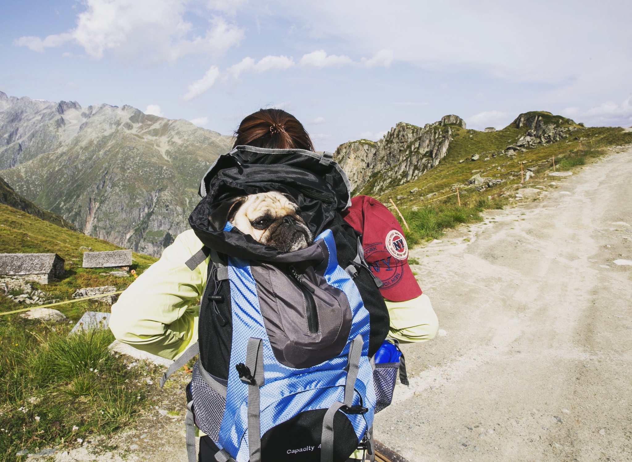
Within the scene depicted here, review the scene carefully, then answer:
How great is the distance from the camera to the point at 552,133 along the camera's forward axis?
60000mm

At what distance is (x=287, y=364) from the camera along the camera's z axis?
1288mm

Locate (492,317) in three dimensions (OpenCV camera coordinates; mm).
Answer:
(3535, 1738, 6594)

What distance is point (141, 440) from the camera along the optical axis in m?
3.45

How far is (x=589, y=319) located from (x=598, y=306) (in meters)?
0.71

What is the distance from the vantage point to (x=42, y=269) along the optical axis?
1056 cm

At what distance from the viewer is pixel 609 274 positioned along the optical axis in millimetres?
8031

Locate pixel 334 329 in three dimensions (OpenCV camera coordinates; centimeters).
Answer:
(7, 39, 129)

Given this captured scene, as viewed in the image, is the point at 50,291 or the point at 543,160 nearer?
the point at 50,291

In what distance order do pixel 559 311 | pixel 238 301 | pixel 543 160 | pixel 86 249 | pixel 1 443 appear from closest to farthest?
pixel 238 301 → pixel 1 443 → pixel 559 311 → pixel 86 249 → pixel 543 160

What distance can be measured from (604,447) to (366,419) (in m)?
3.88

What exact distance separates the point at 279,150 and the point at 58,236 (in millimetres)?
33269

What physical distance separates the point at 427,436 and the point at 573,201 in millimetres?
15963

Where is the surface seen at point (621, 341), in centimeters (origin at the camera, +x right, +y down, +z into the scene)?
(501, 181, 539)

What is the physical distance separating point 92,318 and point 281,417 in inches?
213

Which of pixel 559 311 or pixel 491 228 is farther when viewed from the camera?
pixel 491 228

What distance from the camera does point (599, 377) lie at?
4.65 metres

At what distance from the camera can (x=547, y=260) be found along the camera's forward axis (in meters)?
9.24

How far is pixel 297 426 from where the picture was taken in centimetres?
132

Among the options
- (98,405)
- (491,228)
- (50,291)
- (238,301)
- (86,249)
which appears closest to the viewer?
(238,301)

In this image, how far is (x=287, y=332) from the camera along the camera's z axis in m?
1.25

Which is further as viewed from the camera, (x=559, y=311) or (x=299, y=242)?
(x=559, y=311)

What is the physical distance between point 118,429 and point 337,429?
3.34 meters
